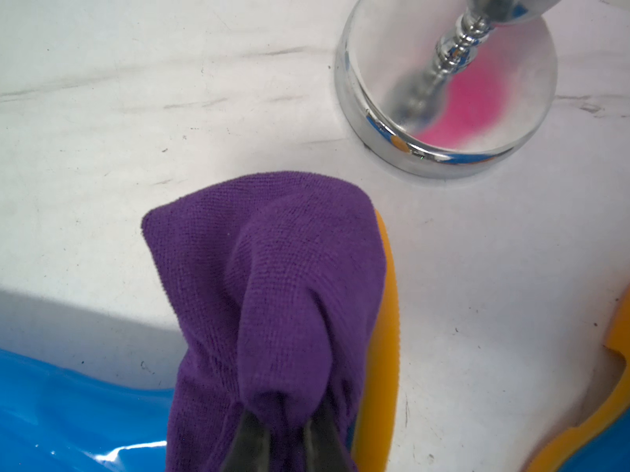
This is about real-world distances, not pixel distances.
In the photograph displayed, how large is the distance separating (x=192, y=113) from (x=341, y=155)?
0.111 metres

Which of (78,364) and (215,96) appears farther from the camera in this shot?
(215,96)

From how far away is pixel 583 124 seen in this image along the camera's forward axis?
0.742 feet

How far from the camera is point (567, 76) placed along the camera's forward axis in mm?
231

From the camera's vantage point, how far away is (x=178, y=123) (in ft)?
0.586

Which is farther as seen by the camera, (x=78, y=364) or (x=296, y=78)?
(x=296, y=78)

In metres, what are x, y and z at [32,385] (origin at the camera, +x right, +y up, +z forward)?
(-0.154, -0.076, 0.128)

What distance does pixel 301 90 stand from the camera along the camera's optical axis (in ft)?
0.643

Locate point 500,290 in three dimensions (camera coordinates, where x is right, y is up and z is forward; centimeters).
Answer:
(12.5, -3.5, 19.6)

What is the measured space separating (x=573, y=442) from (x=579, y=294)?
87 mm

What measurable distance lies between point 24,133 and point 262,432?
239mm

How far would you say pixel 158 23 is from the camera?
0.613 feet

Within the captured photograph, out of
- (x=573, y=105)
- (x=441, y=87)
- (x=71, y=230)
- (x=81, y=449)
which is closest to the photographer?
(x=81, y=449)

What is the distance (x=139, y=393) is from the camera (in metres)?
0.146

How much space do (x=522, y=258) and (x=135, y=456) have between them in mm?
269

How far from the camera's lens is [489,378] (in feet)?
0.609

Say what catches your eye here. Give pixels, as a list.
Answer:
- orange sole [379,347]
- purple cloth [273,286]

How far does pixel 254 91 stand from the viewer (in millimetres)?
191
